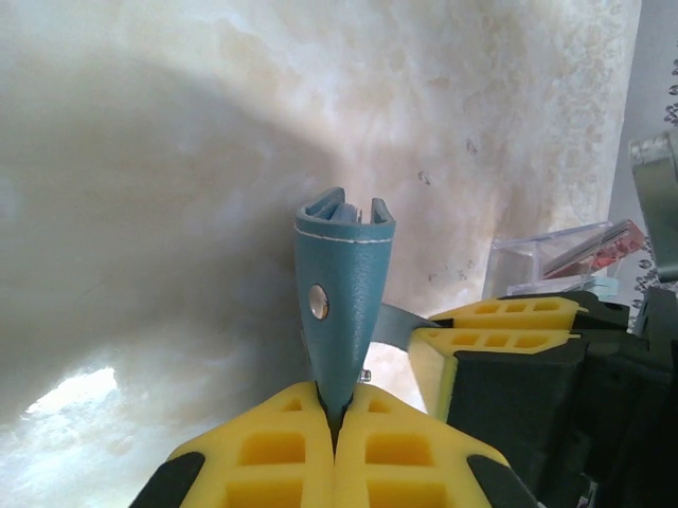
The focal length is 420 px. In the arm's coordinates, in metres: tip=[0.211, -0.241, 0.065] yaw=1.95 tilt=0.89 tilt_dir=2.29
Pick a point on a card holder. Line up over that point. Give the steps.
Card holder: at (344, 280)
Spot straight below the gripper: (205, 347)
Gap right in the image ≈ -0.005 m, after correcting for the viewing angle (in raw pixels, the point is right of the landing spot)
Gap up in the image ≈ 0.032 m
Image right, in the arm's axes = (cos(yaw), sin(yaw)) = (cos(1.95), sin(1.95)) = (-0.370, 0.929)
Image up, in the arm's axes = (-sin(yaw), cos(yaw)) = (-0.929, -0.370)
Move = gap right × image right + gap up × image up = -0.005 × (-0.370, 0.929) + 0.032 × (-0.929, -0.370) = (-0.028, -0.016) m
New position = tip + move = (0.211, -0.241) + (-0.028, -0.016) = (0.183, -0.257) m
Length of the move = √((-0.028)² + (-0.016)²) = 0.032 m
Lined up to begin with (within 0.02 m)? 0.032 ≥ 0.02, so no
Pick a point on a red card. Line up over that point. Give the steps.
Red card: at (620, 238)
Spot straight below the gripper: (205, 347)
Gap right in the image ≈ 0.222 m
Gap up in the image ≈ 0.018 m
Image right, in the arm's axes = (cos(yaw), sin(yaw)) = (cos(1.95), sin(1.95)) = (-0.370, 0.929)
Image up, in the arm's axes = (-sin(yaw), cos(yaw)) = (-0.929, -0.370)
Move = gap right × image right + gap up × image up = 0.222 × (-0.370, 0.929) + 0.018 × (-0.929, -0.370) = (-0.099, 0.200) m
New position = tip + move = (0.211, -0.241) + (-0.099, 0.200) = (0.112, -0.041) m
Length of the move = √((-0.099)² + 0.200²) = 0.223 m
Lined up to begin with (within 0.02 m)? 0.223 ≥ 0.02, so no
